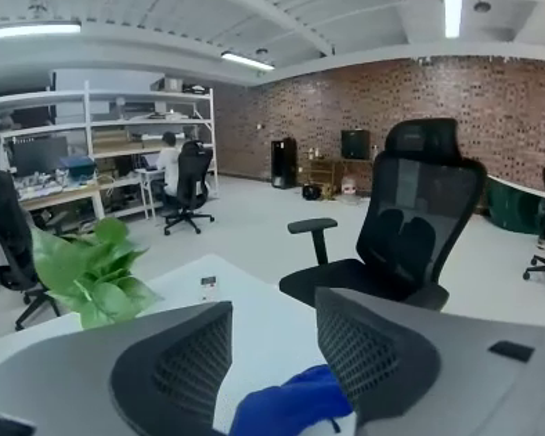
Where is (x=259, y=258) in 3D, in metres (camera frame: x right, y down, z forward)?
(-0.124, 0.382, 1.975)

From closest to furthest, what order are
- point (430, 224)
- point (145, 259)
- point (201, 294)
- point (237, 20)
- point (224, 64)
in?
point (201, 294) → point (430, 224) → point (145, 259) → point (237, 20) → point (224, 64)

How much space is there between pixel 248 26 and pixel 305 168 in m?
2.896

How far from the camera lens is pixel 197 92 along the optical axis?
9.466 feet

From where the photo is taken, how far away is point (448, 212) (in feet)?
2.039

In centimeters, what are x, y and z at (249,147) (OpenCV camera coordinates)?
(-59.6, -182.4, 517.0)

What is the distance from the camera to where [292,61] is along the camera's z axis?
3.720 metres

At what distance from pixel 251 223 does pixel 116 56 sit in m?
3.272

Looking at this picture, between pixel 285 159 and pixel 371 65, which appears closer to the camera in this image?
pixel 371 65

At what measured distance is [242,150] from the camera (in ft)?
17.525

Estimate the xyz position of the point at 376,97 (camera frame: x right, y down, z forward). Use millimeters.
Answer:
(1852, -2074, 3061)

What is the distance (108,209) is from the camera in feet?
8.365

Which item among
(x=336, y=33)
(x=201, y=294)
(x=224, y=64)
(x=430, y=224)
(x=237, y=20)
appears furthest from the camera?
(x=224, y=64)

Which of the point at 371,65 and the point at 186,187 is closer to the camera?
the point at 186,187

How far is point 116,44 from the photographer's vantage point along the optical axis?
2.045 metres

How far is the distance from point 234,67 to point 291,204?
3235 millimetres

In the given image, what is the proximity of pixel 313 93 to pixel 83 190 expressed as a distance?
4.114m

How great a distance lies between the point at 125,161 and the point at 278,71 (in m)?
3.618

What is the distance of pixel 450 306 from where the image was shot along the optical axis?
1195 mm

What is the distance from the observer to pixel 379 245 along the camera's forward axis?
0.914 meters

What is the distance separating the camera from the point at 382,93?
2977 mm

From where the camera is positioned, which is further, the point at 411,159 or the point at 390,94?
the point at 390,94

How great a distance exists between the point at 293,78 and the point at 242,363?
4862 mm
